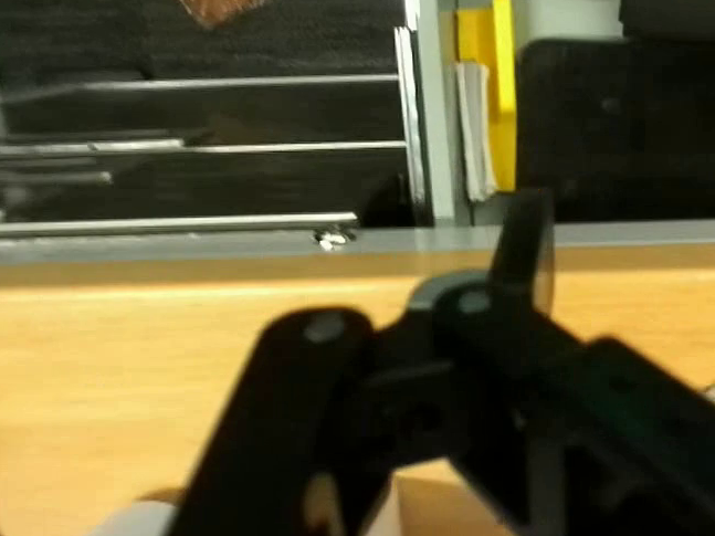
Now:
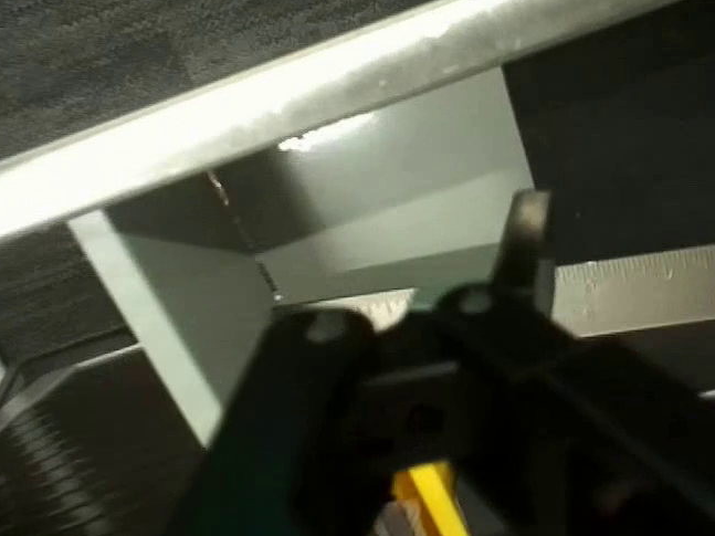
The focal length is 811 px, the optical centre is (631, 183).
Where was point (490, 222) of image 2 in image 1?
out of view
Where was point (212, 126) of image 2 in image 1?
out of view
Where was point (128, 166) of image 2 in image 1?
out of view
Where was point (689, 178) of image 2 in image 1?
out of view
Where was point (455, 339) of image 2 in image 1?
on the gripper
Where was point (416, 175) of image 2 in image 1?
out of view
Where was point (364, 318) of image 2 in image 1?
on the gripper
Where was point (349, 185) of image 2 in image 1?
out of view
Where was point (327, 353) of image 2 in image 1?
on the gripper
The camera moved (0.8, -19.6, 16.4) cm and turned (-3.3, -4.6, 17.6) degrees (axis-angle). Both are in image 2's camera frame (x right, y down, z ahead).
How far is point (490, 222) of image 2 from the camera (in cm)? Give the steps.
Match in image 1: out of view, so can't triangulate
Estimated depth ≈ 28.0 cm
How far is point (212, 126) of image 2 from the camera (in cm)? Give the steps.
Match in image 1: out of view, so can't triangulate
Estimated depth ≈ 22.4 cm
